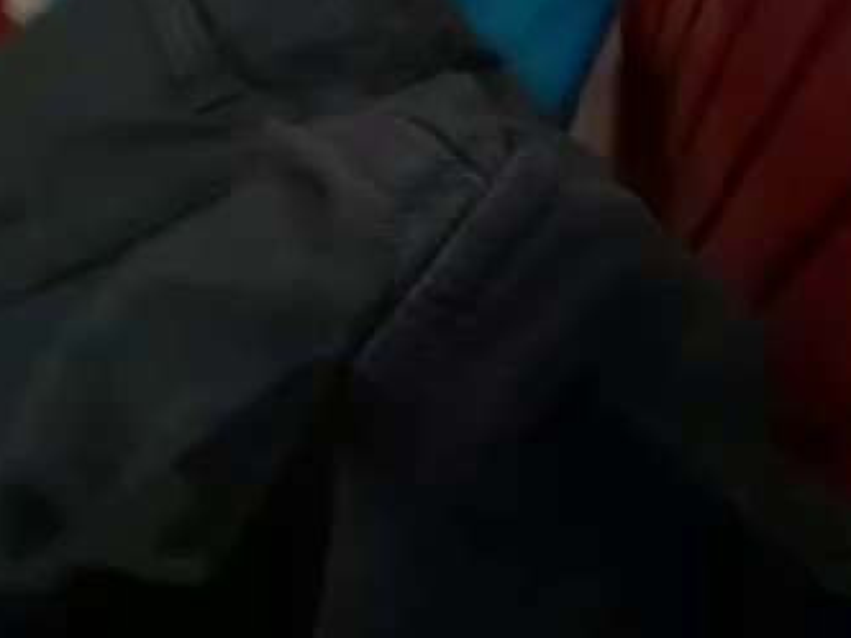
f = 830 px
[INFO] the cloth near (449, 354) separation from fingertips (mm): 7
